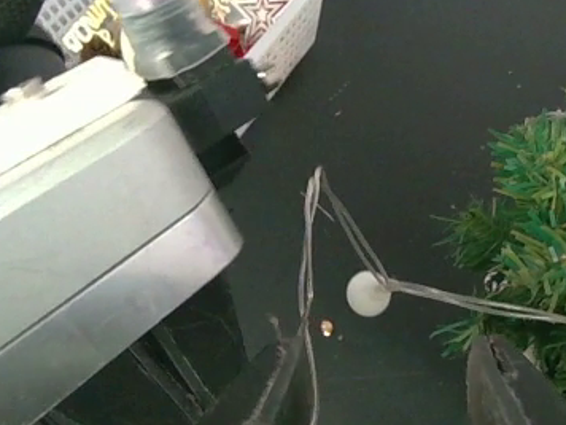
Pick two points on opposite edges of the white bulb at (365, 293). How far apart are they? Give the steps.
Actual size: about 3.3 cm
Edge pixels: (352, 279), (382, 312)
Apparent size = sqrt((382 - 352)^2 + (312 - 279)^2) = 45 px
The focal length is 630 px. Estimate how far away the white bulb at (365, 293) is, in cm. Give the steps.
Depth = focal length * actual size / apparent size = 630 * 3.3 / 45 = 46.2 cm
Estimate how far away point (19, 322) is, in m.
0.07
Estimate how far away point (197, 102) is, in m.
0.09
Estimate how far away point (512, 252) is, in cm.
22.3
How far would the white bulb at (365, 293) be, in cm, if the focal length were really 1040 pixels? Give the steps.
Depth = focal length * actual size / apparent size = 1040 * 3.3 / 45 = 76.3 cm
